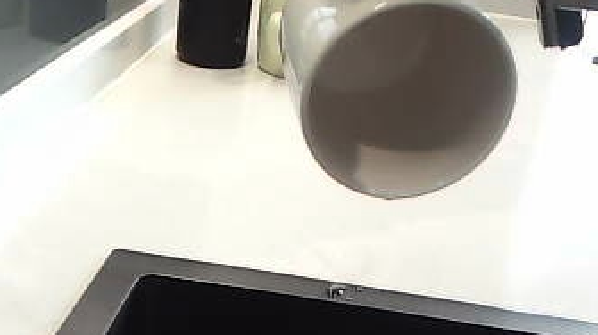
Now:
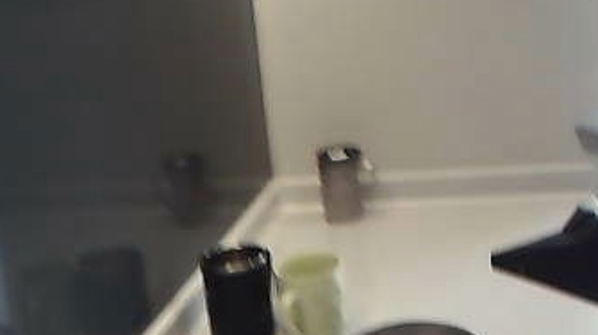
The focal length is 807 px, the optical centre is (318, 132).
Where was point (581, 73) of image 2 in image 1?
out of view
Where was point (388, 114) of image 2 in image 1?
out of view
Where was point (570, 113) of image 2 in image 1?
out of view
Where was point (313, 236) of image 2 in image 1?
hidden
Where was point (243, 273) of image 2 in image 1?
out of view
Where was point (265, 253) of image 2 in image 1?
out of view
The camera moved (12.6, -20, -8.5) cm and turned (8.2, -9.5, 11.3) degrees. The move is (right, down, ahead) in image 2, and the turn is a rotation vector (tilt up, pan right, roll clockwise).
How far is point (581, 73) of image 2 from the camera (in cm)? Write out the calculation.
Same point in image 1: out of view, so can't triangulate
Estimated depth ≈ 138.2 cm
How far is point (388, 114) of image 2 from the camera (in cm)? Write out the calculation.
Same point in image 1: out of view, so can't triangulate
Estimated depth ≈ 146.5 cm
